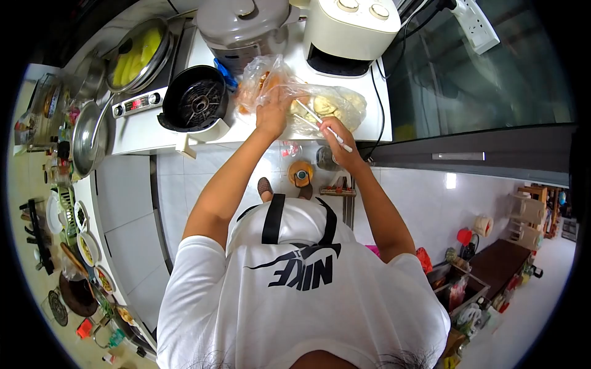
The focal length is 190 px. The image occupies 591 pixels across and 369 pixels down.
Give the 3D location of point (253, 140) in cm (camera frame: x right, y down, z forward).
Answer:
(-9.0, -7.2, 39.5)

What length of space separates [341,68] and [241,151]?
0.455 meters

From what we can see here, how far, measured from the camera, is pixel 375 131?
0.618 m

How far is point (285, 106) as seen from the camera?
46.9cm

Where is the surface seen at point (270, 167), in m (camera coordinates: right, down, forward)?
(-0.184, -0.053, 1.369)

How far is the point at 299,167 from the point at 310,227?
0.824 metres

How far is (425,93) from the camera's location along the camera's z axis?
24.07 inches

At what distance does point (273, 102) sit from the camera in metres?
0.462

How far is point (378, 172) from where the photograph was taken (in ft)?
4.802

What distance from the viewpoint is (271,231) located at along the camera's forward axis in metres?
0.348

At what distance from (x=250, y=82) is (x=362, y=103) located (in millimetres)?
343

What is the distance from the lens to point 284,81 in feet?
1.677

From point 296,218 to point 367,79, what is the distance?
0.557 meters

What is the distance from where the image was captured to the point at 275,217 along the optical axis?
0.379 meters

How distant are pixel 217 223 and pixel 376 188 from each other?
1.131 ft

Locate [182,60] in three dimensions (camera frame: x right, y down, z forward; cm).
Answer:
(-44.1, -44.1, 53.4)

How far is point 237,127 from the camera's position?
587mm
